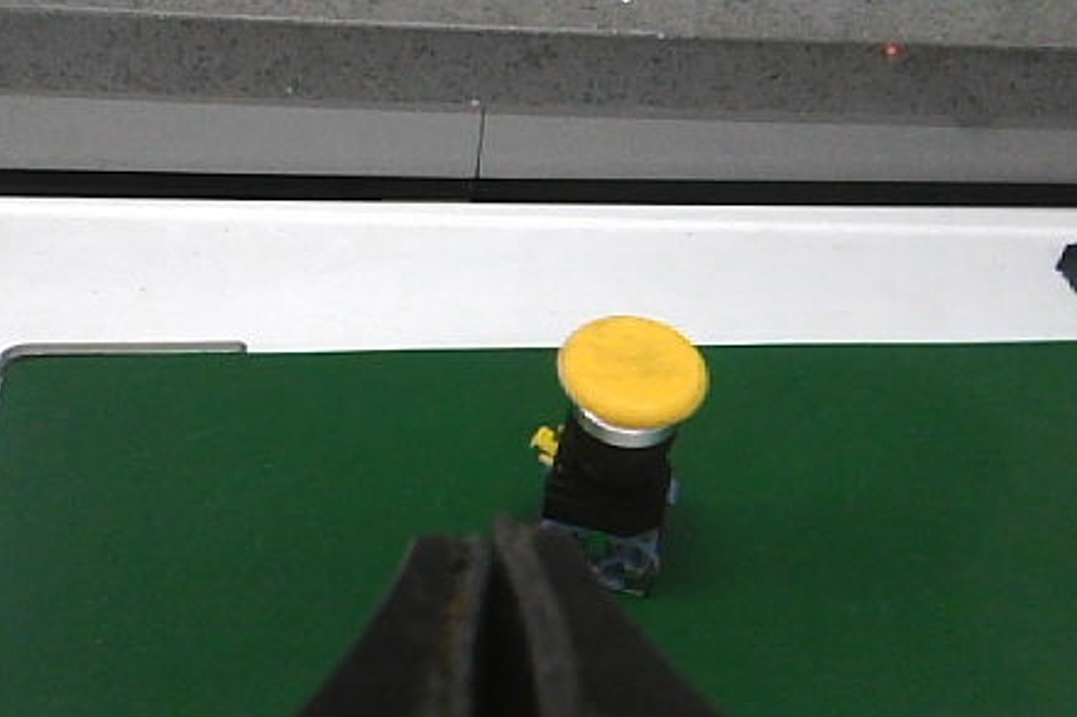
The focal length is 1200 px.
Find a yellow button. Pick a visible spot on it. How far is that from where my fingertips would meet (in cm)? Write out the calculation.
Where the fingertips would meet: pixel (477, 682), depth ≈ 11.6 cm
Yellow button: pixel (630, 370), depth ≈ 30.6 cm
Ahead = object depth − fingertip depth = 30.6 − 11.6 = 19.0 cm
Right of the fingertips ≈ 3.8 cm
Down from the fingertips ≈ -2.5 cm
Straight-line distance = √(ahead² + right² + down²) = √(19.0² + 3.8² + (-2.5)²) = 19.5 cm
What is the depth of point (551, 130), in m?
0.574
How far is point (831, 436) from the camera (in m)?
0.395
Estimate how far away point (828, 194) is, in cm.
61.1
